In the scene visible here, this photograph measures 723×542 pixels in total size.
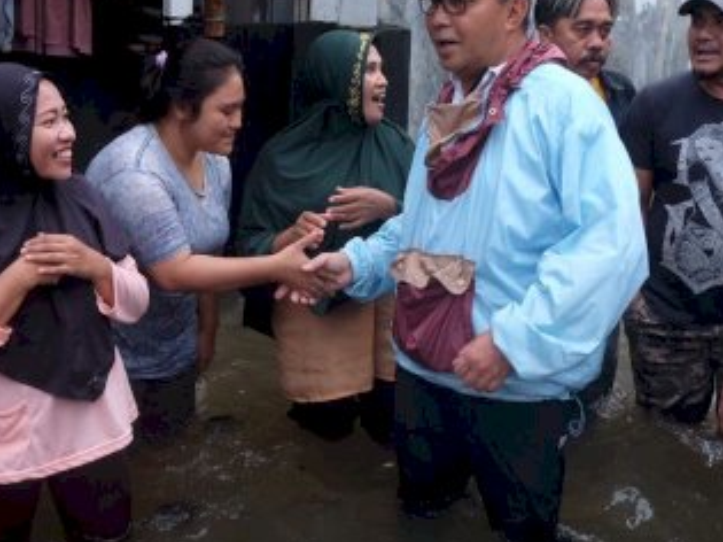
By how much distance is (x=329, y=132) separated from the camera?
12.4ft

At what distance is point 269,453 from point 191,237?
1171 millimetres

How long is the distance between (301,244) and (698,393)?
186 centimetres

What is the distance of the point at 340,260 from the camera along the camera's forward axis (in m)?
3.25

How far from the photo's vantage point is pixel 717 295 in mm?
3800

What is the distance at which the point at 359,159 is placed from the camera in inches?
147

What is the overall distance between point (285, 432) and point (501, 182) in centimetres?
207

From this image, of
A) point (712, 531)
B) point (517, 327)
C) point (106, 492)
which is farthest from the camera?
point (712, 531)

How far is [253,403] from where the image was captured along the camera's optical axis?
470 cm

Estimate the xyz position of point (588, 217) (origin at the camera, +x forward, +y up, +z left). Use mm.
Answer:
(2592, 143, -596)

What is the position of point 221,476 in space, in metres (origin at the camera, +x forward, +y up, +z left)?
(3.95, -0.82, 0.56)

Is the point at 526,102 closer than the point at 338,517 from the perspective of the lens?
Yes

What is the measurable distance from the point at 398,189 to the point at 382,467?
1150 mm

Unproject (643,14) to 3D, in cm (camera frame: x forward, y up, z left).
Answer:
(930, 243, -267)

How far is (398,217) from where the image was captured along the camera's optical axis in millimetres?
3390

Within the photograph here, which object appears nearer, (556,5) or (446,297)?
(446,297)

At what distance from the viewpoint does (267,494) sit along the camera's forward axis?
383cm

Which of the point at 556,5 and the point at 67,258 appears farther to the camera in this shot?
the point at 556,5

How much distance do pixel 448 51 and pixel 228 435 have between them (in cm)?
221

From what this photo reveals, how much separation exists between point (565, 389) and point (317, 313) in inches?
44.7

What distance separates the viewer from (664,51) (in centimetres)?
991

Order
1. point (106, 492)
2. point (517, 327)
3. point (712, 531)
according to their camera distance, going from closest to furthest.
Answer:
point (517, 327), point (106, 492), point (712, 531)

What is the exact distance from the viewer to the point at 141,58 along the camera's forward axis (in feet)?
18.9
